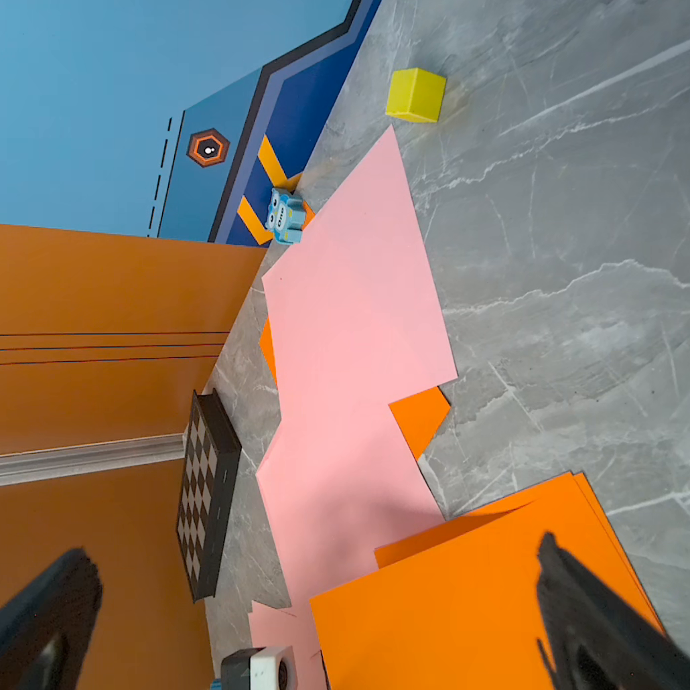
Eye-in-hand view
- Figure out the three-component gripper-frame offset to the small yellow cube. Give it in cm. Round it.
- 7 cm to the right, 7 cm up and 30 cm forward in the hand's frame.
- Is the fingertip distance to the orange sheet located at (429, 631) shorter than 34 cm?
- yes
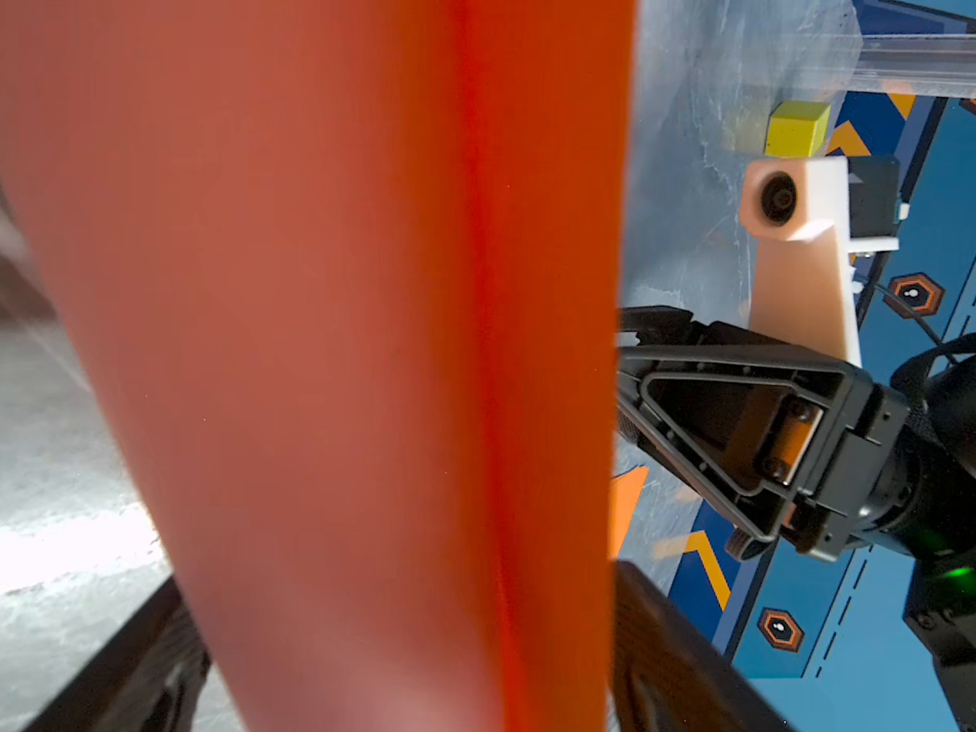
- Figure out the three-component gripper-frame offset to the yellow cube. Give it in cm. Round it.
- 28 cm to the right, 2 cm up and 33 cm forward in the hand's frame.
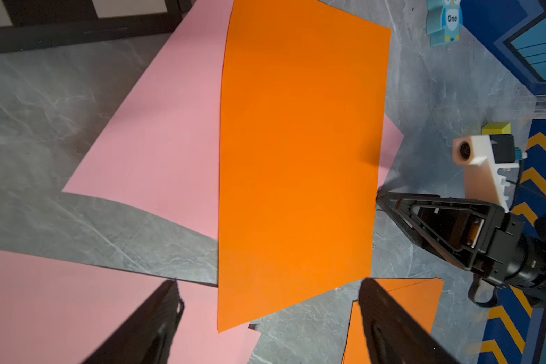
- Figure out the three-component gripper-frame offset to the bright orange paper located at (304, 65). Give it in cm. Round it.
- 3 cm to the right, 6 cm up and 18 cm forward in the hand's frame.
